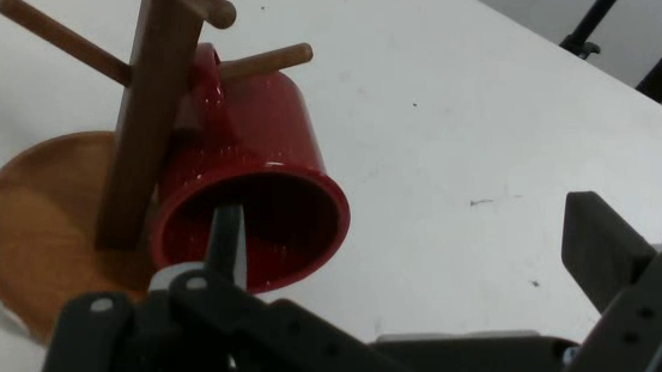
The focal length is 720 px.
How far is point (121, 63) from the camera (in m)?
0.315
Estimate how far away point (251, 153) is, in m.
0.326
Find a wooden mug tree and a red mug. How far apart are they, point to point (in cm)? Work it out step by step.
Wooden mug tree: pixel (61, 212), depth ≈ 40.7 cm
Red mug: pixel (243, 142), depth ≈ 33.1 cm
Difference across the image ≈ 11.3 cm
Depth difference = 40.7 − 33.1 = 7.6 cm
Straight-line distance = √(difference across the image² + depth difference²) = √(11.3² + 7.6²) = 13.6 cm
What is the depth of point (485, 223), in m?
0.518
